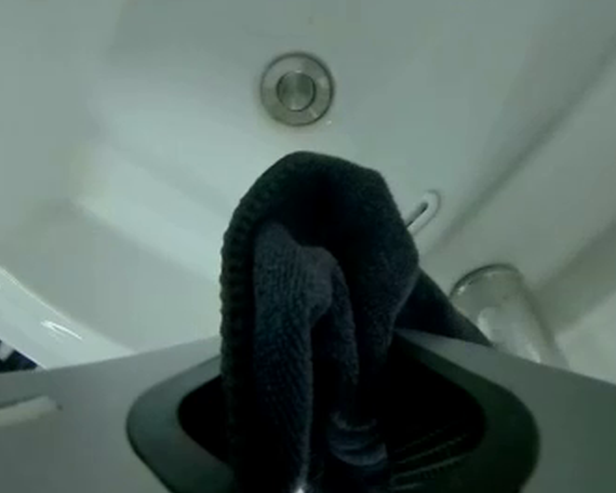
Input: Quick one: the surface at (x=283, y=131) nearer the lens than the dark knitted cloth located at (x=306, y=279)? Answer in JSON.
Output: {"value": false}
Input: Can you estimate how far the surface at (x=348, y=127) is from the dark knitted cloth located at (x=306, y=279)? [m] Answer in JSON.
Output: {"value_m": 0.211}
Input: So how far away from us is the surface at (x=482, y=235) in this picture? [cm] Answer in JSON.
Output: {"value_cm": 17.0}
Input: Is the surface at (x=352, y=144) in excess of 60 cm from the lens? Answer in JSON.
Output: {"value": false}
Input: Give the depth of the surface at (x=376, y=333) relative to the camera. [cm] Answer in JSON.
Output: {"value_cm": 8.5}
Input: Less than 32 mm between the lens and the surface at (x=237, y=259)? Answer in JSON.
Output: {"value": false}
